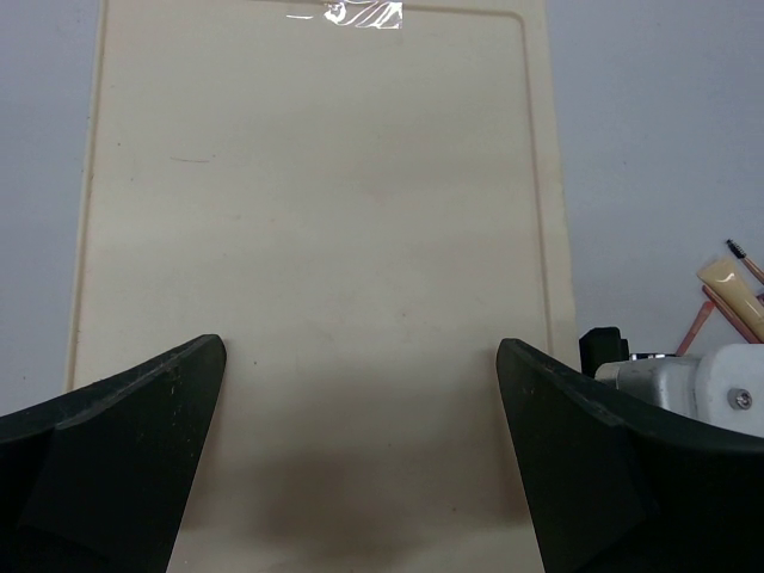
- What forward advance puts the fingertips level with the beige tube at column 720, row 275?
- about 208 millimeters
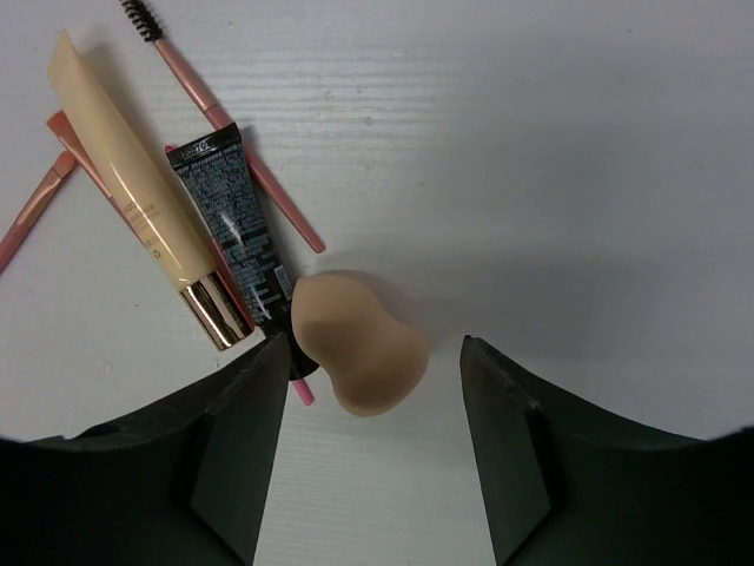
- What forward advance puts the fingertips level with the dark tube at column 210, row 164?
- about 56 millimeters
